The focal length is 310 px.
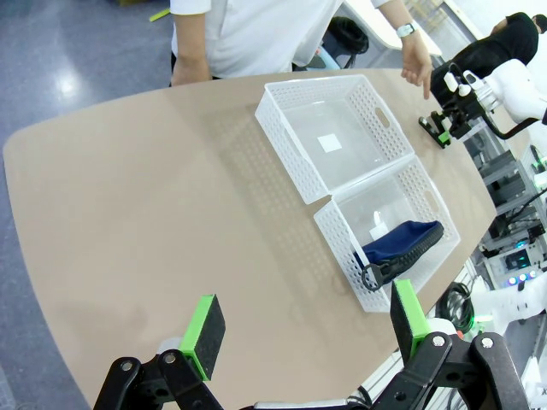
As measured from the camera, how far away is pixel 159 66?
1.586 m

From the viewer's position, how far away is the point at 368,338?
0.490 metres

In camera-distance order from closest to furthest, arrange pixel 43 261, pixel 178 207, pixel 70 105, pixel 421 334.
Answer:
pixel 421 334 → pixel 43 261 → pixel 178 207 → pixel 70 105

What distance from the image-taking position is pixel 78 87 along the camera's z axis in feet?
4.324

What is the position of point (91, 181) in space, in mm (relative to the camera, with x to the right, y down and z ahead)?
(-256, -40, 380)

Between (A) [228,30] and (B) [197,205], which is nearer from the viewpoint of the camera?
(B) [197,205]

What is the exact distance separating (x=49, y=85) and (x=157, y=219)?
4.876 feet

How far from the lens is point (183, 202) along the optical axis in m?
0.433

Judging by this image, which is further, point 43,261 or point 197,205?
point 197,205

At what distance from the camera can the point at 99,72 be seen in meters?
1.402

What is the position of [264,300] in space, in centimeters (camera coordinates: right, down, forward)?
(-1.4, 13.0, 43.6)

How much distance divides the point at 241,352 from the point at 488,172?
2813mm

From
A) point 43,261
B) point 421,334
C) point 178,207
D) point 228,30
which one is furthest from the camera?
point 228,30

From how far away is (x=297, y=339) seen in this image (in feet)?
1.426

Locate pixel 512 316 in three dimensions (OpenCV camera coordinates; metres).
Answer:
(0.719, 0.321, 0.700)

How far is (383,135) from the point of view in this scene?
25.64 inches

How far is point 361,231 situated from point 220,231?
0.269 metres

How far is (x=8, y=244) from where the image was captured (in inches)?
37.08

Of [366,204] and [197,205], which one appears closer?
[197,205]

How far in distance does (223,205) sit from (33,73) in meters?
1.639

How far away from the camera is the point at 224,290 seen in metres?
0.415

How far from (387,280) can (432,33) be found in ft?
14.328

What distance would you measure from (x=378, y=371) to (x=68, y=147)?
759mm
